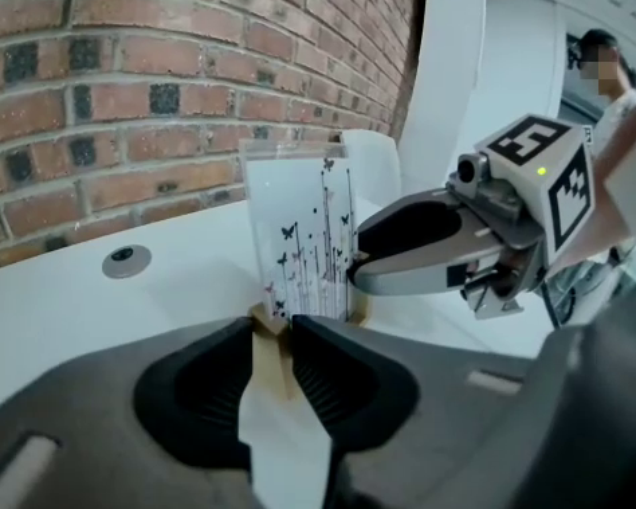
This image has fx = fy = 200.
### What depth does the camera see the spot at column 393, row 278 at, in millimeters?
It's about 133 millimeters away.

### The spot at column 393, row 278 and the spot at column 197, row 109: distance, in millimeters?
My estimate is 313 millimeters.

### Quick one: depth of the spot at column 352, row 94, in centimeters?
Around 48.0 centimeters.

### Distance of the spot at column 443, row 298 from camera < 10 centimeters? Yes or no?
no

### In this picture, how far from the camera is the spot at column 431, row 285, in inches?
I'd estimate 5.2 inches.

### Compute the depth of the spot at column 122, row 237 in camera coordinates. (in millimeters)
The camera is 189 millimeters from the spot at column 122, row 237.

